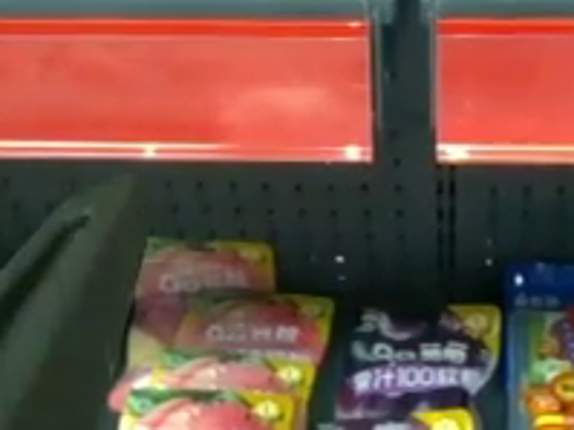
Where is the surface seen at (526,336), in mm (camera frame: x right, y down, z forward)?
(169, 85, 632)

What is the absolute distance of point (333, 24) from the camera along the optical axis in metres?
0.258

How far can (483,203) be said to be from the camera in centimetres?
66.7

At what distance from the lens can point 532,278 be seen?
2.183ft

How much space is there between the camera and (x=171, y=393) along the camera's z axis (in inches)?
25.24

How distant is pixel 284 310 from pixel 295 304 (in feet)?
0.034

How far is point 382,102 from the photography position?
26.3 centimetres

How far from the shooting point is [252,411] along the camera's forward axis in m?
0.615

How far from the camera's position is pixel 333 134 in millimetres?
265

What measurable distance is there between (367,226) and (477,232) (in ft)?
0.269

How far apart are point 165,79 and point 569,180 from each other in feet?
1.434

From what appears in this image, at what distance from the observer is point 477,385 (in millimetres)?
628

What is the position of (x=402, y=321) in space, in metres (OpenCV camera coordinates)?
(0.089, 0.080, 0.690)

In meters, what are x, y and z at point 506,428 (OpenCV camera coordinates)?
(0.143, 0.139, 0.586)

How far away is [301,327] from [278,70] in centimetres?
45.0

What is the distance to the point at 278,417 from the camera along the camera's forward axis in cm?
61.1
